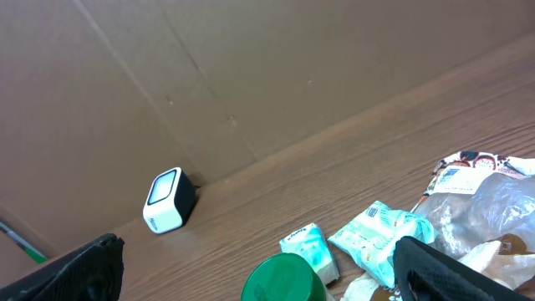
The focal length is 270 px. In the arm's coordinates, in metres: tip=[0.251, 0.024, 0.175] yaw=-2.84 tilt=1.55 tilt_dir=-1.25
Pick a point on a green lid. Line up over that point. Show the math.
Green lid: pixel (282, 280)
Going straight down, the gripper lands: below the image
Offset right in the image ≈ -0.046 m
Offset up in the image ≈ 0.079 m
Image right, in the arm's axes = (cos(yaw), sin(yaw)) = (cos(-2.84), sin(-2.84)) = (-0.955, -0.297)
Image up, in the arm's axes = (-sin(yaw), cos(yaw)) = (0.297, -0.955)
Move = offset right × image right + offset up × image up = -0.046 × (-0.955, -0.297) + 0.079 × (0.297, -0.955) = (0.067, -0.062) m
New position = tip + move = (0.251, 0.024) + (0.067, -0.062) = (0.318, -0.038) m
Length of the move = √(0.067² + (-0.062)²) = 0.091 m
Lined up before moving (within 0.02 m)? 0.091 ≥ 0.02, so no
